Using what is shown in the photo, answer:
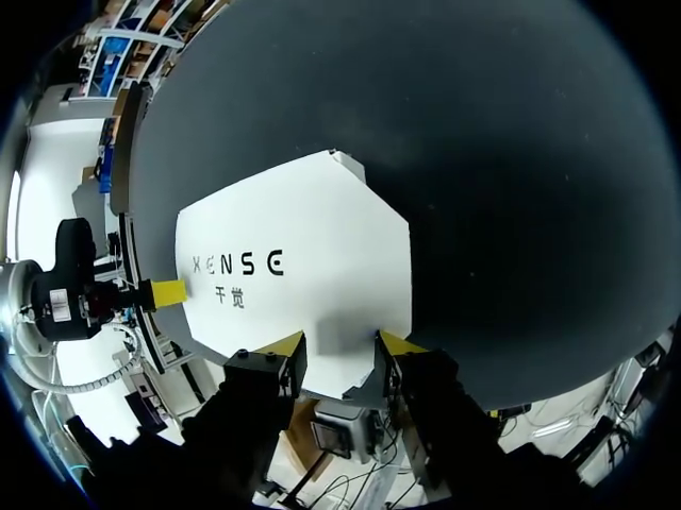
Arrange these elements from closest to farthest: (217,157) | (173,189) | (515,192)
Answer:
(515,192)
(217,157)
(173,189)

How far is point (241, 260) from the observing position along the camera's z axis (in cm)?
14.9

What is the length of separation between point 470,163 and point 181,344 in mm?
561

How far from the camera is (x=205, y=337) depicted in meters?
0.192

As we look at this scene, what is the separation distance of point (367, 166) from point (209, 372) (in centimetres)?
286.3

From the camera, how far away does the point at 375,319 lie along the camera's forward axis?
0.115 metres

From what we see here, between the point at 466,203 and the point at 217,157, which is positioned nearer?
the point at 466,203

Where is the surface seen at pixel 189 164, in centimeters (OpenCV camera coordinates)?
(-21.6, -13.0, 24.3)

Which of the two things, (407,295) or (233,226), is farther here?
(233,226)

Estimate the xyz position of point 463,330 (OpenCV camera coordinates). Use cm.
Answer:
(7.9, 4.9, 12.6)

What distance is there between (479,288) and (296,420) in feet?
3.867

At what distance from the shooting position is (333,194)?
0.115m

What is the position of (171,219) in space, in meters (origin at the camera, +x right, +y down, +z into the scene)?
(-0.284, -0.060, 0.289)

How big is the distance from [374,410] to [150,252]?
1074 millimetres

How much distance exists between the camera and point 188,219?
19.1 centimetres

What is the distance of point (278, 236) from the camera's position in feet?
0.431

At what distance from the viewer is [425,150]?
0.121m

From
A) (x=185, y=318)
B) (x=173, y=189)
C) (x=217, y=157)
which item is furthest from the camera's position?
(x=185, y=318)

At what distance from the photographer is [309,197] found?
0.120 metres

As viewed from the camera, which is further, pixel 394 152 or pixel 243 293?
pixel 243 293

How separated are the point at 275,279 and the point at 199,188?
0.200 metres

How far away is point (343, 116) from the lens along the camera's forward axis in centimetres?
14.0
